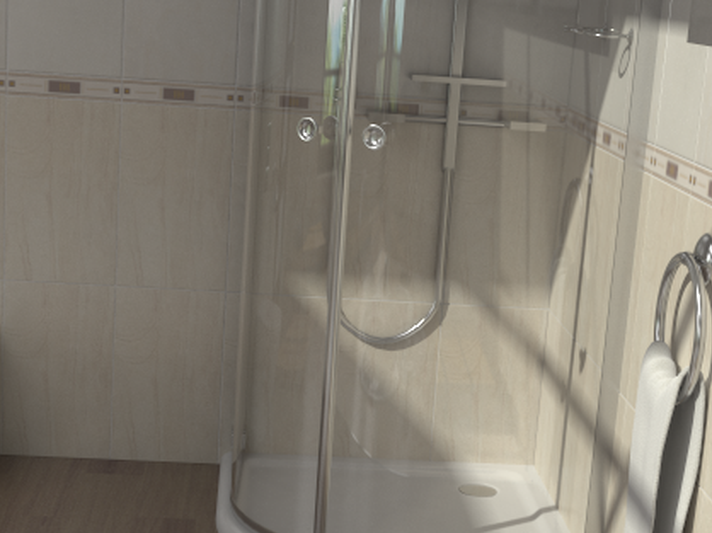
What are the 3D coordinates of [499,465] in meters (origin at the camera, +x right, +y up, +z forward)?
(0.33, -0.45, 3.42)

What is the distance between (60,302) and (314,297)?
1037 mm

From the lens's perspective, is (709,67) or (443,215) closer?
(709,67)

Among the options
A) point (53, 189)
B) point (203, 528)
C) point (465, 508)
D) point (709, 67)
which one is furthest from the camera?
point (53, 189)

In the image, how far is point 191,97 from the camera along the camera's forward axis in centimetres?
409

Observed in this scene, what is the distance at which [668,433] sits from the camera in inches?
116

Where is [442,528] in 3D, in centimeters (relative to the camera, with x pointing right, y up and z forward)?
(20, -60, 344)

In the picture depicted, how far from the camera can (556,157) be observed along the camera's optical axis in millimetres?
3293

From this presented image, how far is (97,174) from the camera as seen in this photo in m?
4.11

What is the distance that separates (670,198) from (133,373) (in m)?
1.75

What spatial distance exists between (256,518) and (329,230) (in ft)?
2.49

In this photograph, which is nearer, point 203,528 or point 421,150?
point 421,150

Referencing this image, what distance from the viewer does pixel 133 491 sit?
4017 millimetres

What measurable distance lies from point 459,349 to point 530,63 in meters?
0.65

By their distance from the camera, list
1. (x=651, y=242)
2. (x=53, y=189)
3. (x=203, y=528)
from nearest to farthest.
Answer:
(x=651, y=242)
(x=203, y=528)
(x=53, y=189)

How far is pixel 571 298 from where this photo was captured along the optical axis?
3.36 m

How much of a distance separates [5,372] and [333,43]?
1.50 metres

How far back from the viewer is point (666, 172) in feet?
10.2

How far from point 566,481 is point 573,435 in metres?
0.11

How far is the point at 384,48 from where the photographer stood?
128 inches

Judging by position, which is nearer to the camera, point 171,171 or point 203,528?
point 203,528

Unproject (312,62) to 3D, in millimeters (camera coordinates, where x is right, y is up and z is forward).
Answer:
(-95, 450, 3356)

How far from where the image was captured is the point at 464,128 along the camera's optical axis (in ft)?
10.7
